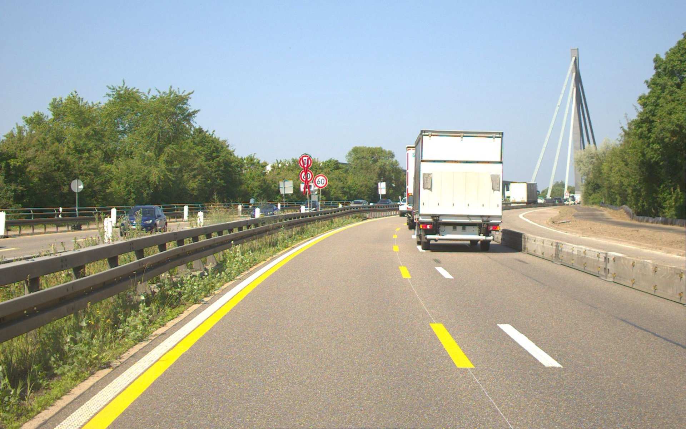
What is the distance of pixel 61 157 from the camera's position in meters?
79.6

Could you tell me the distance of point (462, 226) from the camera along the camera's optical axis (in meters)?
33.6

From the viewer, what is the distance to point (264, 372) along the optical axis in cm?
1049

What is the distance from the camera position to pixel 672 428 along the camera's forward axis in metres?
8.16

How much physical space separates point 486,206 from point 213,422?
2542cm

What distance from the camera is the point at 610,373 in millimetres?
10669

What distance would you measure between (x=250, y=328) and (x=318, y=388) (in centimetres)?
425

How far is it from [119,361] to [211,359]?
936mm

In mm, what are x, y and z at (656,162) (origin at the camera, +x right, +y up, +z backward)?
(17970, 2702, -69619)

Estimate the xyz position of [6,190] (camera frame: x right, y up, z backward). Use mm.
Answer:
(-21293, 1275, -78126)

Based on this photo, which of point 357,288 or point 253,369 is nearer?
point 253,369

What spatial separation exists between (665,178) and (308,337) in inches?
2326

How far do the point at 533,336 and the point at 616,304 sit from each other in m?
4.55

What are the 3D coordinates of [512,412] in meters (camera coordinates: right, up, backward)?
(1.22, -1.41, -8.64)

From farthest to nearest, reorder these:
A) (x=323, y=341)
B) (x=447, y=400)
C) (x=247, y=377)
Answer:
(x=323, y=341) → (x=247, y=377) → (x=447, y=400)

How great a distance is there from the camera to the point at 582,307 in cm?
1705

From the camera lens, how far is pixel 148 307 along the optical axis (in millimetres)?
14178

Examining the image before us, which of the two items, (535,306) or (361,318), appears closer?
(361,318)

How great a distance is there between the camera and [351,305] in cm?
1699

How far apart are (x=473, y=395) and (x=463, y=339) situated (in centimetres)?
368

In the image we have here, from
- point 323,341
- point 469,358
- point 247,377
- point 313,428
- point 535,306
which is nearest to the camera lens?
point 313,428

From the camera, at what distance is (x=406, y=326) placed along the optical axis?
14307mm

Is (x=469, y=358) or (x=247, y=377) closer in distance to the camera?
(x=247, y=377)
